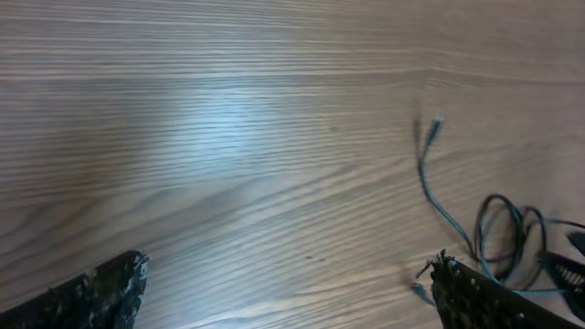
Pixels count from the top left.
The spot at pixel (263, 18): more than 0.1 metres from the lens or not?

Yep

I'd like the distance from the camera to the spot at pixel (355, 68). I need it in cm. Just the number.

31.3

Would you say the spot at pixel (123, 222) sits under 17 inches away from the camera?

Yep

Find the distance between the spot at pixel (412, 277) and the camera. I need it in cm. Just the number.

35.5

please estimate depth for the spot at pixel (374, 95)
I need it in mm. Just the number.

324

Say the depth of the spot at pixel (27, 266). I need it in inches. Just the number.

8.4

